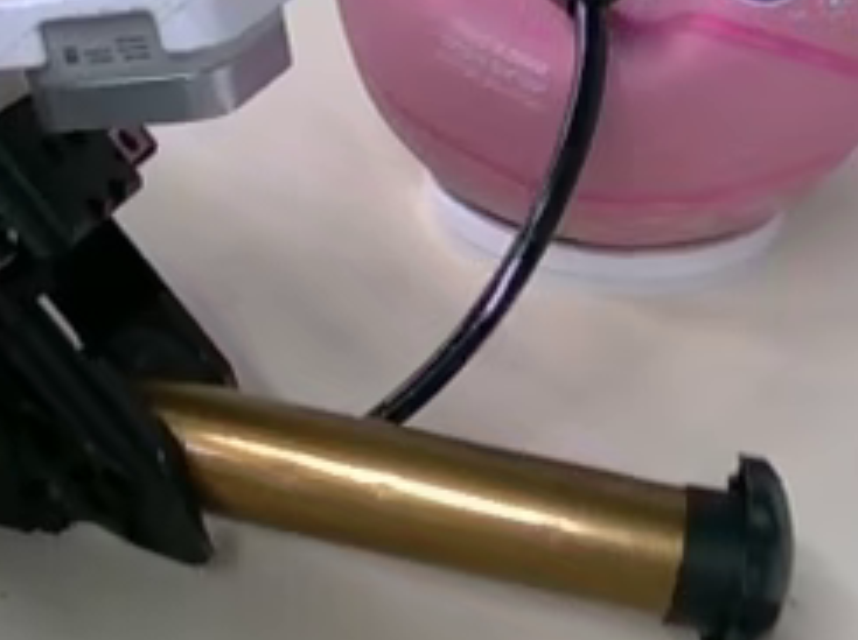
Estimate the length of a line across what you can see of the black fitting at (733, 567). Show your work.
True span ≈ 2.2 cm
Edges: (683, 559), (790, 577)
Apparent span = √((790 - 683)² + (577 - 559)²) = 109 px
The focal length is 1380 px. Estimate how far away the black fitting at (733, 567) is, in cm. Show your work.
Depth = focal length × true span / apparent span = 1380 × 2.2 / 109 = 27.9 cm
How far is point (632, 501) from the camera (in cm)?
29.1
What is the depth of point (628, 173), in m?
0.357
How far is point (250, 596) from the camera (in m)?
0.304
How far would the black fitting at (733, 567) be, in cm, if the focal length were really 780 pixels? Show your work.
Depth = focal length × true span / apparent span = 780 × 2.2 / 109 = 15.7 cm
